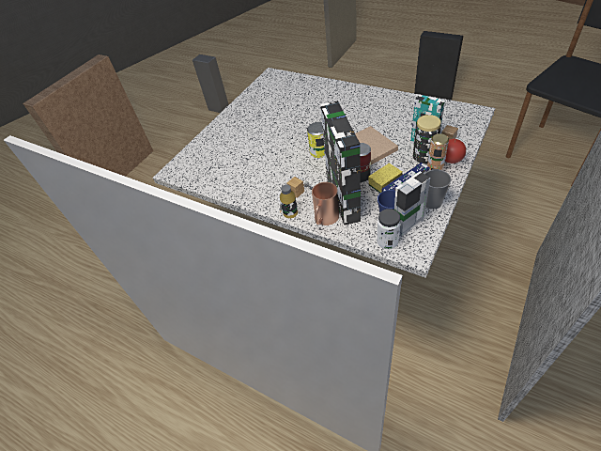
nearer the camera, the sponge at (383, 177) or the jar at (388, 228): jar
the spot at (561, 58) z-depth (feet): 7
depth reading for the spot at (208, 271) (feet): 3
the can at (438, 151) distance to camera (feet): 4
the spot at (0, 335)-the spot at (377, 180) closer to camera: spot at (377, 180)
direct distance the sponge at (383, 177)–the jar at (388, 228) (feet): 1
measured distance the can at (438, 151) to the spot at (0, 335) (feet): 7
